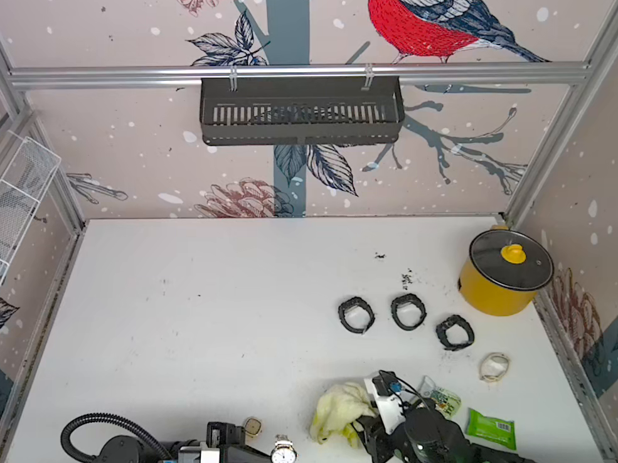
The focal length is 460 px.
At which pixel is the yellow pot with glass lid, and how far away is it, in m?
(502, 270), 0.985 m
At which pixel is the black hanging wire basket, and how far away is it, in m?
(264, 111), 1.083 m
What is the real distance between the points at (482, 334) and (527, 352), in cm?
10.2
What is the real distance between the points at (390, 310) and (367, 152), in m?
0.40
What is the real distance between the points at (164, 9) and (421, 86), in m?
0.56
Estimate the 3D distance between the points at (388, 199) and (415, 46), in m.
0.40
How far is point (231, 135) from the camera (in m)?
0.93
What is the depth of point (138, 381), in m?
0.96
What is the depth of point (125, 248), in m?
1.21
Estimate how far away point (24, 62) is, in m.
0.94
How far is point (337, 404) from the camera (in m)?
0.79
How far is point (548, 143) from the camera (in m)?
1.07
